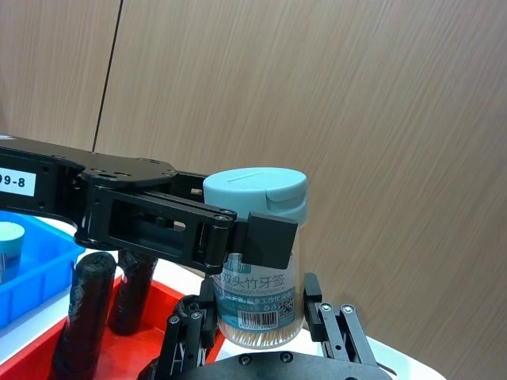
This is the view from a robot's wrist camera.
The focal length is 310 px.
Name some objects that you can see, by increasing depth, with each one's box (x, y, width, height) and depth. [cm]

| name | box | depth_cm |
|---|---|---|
| blue-capped container | [204, 168, 103, 181] | 11.6 |
| black cylinder | [48, 252, 68, 128] | 33.5 |
| red plastic tray | [0, 281, 224, 99] | 41.2 |
| black cylinder | [109, 249, 49, 87] | 43.0 |
| blue plastic bin | [0, 211, 85, 118] | 49.9 |

